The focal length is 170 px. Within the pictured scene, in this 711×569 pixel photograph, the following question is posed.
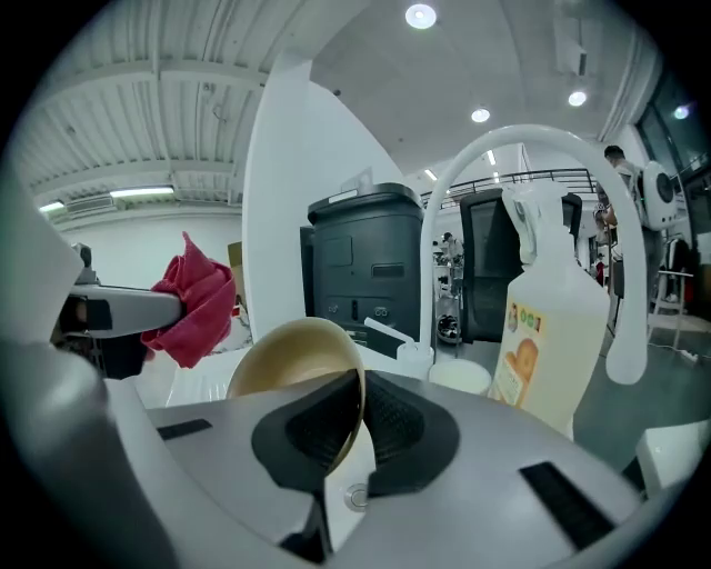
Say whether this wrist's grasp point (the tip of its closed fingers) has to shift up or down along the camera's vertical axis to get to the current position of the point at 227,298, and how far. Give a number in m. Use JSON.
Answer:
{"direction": "up", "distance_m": 0.044}

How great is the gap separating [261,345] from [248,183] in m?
0.778

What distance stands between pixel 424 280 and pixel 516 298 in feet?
0.355

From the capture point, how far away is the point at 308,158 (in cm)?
162.6

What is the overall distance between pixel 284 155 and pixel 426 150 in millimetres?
6173

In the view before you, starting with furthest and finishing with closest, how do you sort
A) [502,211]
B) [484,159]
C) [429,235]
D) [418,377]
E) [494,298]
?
[484,159] > [494,298] > [502,211] > [418,377] > [429,235]

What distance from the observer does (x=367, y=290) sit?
0.669m

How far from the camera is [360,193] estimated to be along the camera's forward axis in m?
0.580

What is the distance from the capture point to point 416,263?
616 millimetres

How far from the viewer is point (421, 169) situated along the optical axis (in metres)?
5.380

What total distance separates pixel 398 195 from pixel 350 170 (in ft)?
6.677

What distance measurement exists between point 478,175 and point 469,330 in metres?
6.209

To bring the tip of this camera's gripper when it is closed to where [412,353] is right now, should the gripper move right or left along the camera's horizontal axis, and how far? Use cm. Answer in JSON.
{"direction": "right", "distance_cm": 8.4}

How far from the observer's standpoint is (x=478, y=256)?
59.8 cm

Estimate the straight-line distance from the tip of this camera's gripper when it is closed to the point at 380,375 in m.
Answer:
0.023

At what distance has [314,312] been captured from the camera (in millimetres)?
860

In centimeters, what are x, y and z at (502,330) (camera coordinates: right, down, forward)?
(59.5, 17.8, 56.5)

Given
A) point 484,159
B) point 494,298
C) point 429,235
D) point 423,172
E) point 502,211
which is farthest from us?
point 423,172

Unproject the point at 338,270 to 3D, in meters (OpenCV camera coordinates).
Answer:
(-0.092, -0.074, 0.722)

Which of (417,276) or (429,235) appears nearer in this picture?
(429,235)

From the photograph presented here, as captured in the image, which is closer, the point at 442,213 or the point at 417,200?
the point at 417,200

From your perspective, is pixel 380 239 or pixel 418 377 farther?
pixel 380 239

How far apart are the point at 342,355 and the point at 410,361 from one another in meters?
0.141

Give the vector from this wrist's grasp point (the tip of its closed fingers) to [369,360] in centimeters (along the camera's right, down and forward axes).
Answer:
(3.1, 12.5, 28.5)

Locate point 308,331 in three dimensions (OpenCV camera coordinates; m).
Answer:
(-0.043, 0.037, 0.137)

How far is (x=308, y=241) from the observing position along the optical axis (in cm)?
95.1

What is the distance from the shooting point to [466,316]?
657 mm
